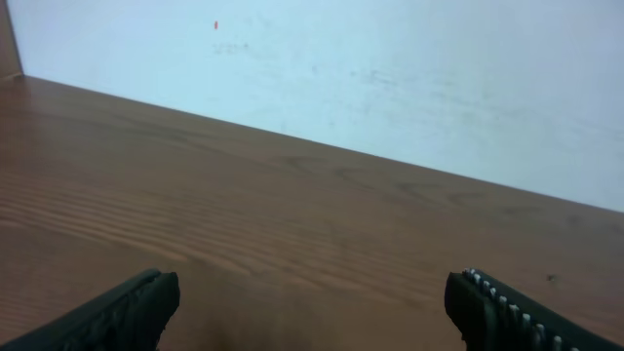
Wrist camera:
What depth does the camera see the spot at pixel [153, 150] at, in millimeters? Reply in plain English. Around 466 millimetres.
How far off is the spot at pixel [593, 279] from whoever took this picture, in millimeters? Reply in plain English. Roughly 436 millimetres from the viewpoint.
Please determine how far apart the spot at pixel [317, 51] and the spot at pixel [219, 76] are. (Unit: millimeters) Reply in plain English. 183 millimetres
